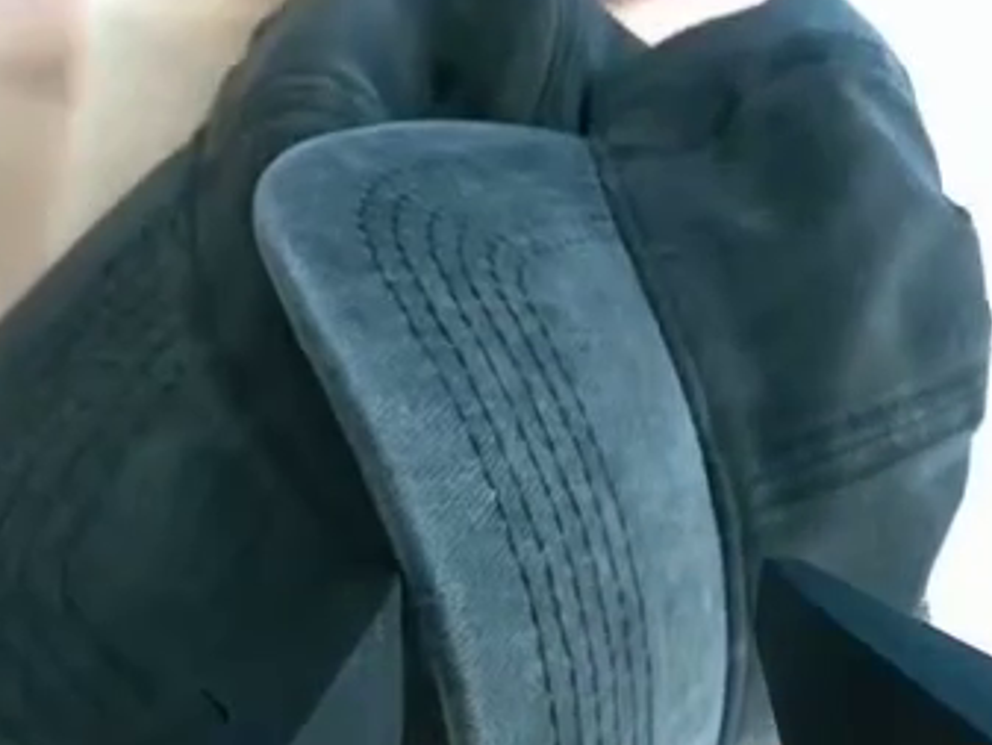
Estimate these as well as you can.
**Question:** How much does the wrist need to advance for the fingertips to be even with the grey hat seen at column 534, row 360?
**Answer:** 0.7 in

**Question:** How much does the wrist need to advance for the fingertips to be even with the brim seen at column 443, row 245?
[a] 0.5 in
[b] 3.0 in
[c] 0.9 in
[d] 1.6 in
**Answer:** [c]

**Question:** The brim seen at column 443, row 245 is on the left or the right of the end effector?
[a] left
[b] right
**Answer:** [a]

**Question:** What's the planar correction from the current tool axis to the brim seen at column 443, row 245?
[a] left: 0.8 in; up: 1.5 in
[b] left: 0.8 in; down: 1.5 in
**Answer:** [a]

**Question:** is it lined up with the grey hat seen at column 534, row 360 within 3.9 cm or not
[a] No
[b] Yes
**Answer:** [b]

